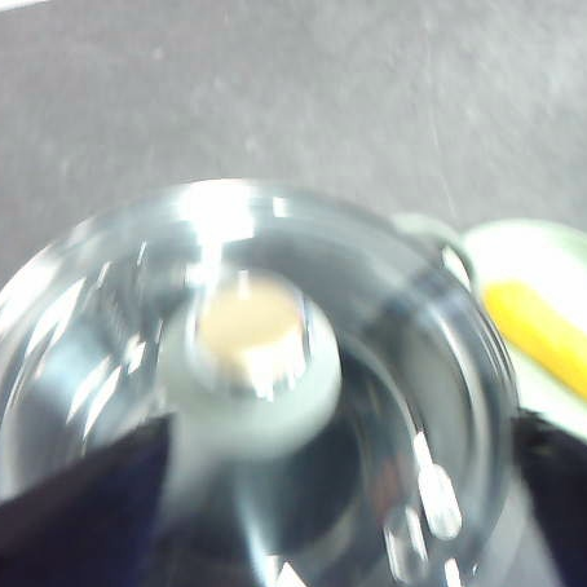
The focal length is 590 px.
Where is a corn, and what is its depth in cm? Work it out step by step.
Location: (572, 356)
Opposite edges: (549, 371), (582, 331)
Span in pixels = √((582 − 549)² + (371 − 331)²) = 52 px
Actual span ≈ 3.7 cm
Distance from the camera = focal length × actual span / span in pixels = 590 × 3.7 / 52 = 42.0 cm
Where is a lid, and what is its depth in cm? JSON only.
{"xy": [327, 374], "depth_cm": 22.8}
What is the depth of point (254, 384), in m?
0.204
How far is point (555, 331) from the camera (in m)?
0.419
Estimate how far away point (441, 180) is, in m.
0.538
